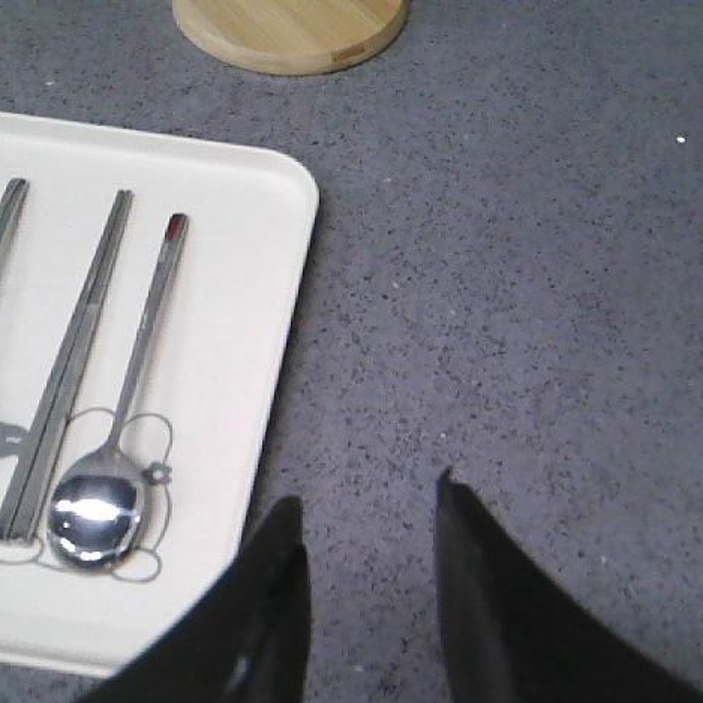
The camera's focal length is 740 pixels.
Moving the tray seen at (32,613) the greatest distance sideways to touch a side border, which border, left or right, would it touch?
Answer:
right
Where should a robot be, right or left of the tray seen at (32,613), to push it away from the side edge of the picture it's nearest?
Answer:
left
